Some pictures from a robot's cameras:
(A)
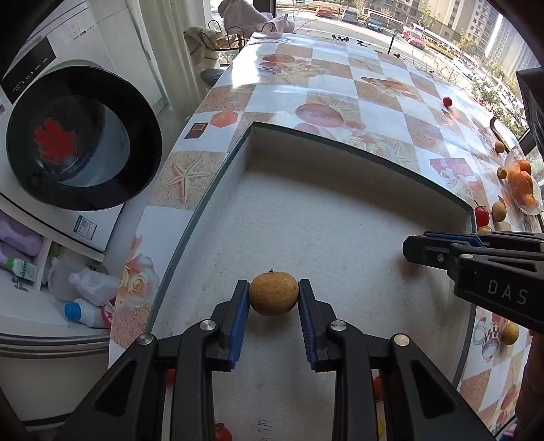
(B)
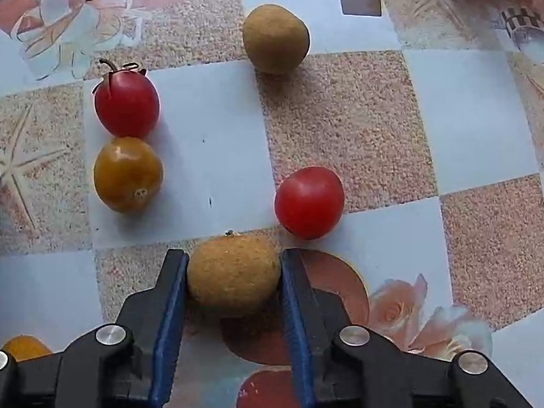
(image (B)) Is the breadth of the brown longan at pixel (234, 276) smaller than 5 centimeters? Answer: Yep
